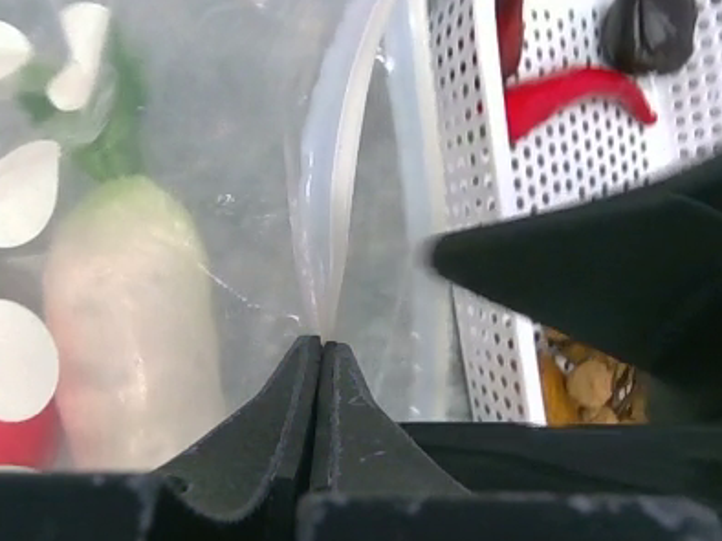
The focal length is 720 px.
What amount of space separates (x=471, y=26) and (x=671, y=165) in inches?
9.25

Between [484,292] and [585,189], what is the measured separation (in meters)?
0.266

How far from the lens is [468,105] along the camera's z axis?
1.158 feet

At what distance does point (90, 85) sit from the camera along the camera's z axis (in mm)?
303

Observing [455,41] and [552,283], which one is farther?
[455,41]

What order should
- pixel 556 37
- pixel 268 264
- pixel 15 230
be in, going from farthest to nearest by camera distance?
pixel 556 37
pixel 268 264
pixel 15 230

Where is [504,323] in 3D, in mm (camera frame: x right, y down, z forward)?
(71, 26, 356)

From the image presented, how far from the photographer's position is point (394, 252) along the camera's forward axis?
0.403m

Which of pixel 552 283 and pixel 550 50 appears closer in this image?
pixel 552 283

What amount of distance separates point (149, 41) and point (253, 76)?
0.177ft

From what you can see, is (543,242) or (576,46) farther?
(576,46)

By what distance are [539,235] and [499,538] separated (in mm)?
184

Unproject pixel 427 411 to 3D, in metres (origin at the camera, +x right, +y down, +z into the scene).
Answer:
(0.039, 0.081, 0.415)

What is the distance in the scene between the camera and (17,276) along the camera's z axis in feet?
0.861

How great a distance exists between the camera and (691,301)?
0.204 meters

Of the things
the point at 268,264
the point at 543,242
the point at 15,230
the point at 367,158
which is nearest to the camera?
the point at 543,242

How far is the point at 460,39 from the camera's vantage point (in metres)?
0.352

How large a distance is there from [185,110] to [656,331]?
23.1 cm

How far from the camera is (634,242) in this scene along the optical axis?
0.200m

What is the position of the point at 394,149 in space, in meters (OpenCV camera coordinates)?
(0.019, -0.068, 0.402)

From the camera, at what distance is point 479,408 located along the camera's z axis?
0.410m

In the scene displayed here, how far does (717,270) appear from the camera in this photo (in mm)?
197
